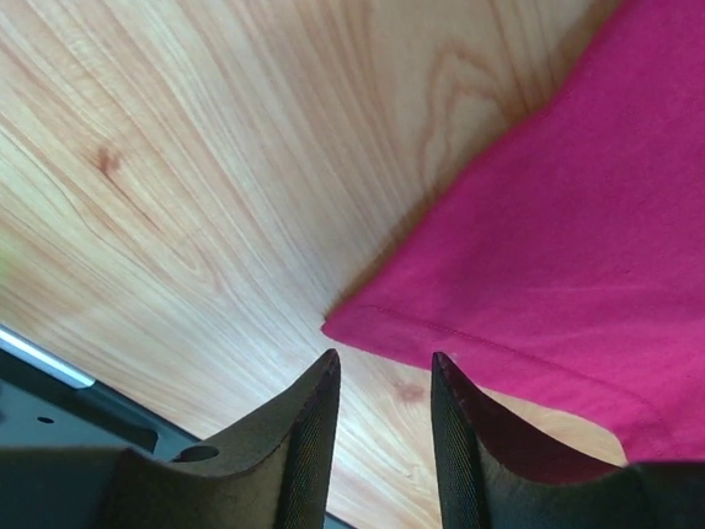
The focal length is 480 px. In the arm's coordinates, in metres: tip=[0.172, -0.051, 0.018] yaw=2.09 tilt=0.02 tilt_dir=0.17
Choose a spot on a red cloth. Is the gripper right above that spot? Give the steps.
Red cloth: at (591, 270)
Spot straight below the gripper: (384, 338)
Gap right in the picture: about 0.056 m
Gap up in the picture: about 0.032 m
Picture right, in the arm's axes = (cos(yaw), sin(yaw)) = (cos(2.09), sin(2.09)) = (-0.496, 0.868)
Picture up, in the arm's axes = (-sin(yaw), cos(yaw)) = (-0.868, -0.496)
Move = gap right * picture right + gap up * picture up = 0.056 * (-0.496, 0.868) + 0.032 * (-0.868, -0.496) = (-0.056, 0.033) m
Target = tip + move = (0.172, -0.051) + (-0.056, 0.033) = (0.116, -0.018) m
Length of the move = sqrt((-0.056)^2 + 0.033^2) = 0.065 m
Lined up (within 0.02 m)? 0.065 >= 0.02, so no
